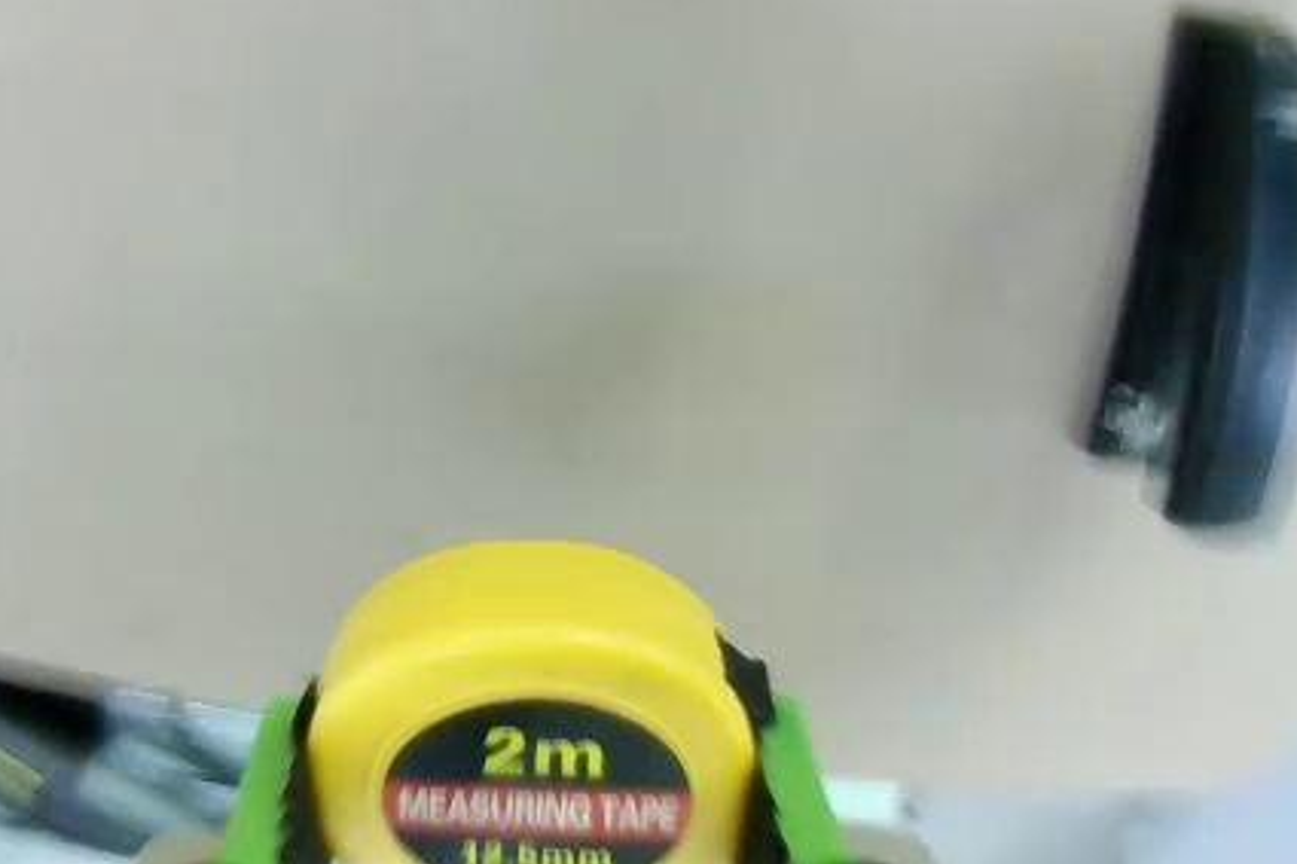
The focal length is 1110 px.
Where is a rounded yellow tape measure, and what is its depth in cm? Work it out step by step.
Pixel: (529, 731)
Endpoints: (309, 731), (749, 731)
Apparent size = 749 - 309 = 440 px
Physical size ≈ 5.0 cm
Depth = focal length · physical size / apparent size = 1110 · 5.0 / 440 = 12.6 cm
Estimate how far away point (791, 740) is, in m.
0.12
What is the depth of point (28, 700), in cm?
49.6
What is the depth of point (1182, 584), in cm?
29.7
